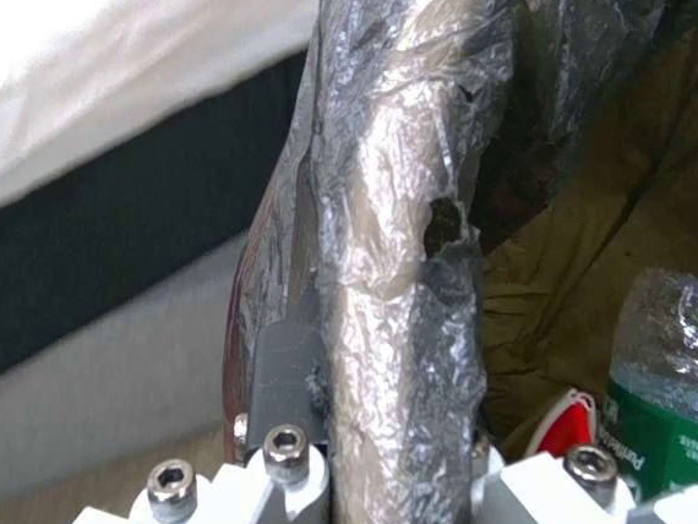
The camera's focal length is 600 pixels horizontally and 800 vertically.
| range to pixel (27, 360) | 51.7 centimeters |
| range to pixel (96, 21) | 35.1 centimeters |
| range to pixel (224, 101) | 50.9 centimeters |
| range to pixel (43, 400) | 58.1 centimeters |
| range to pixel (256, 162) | 56.2 centimeters |
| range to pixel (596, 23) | 14.3 centimeters |
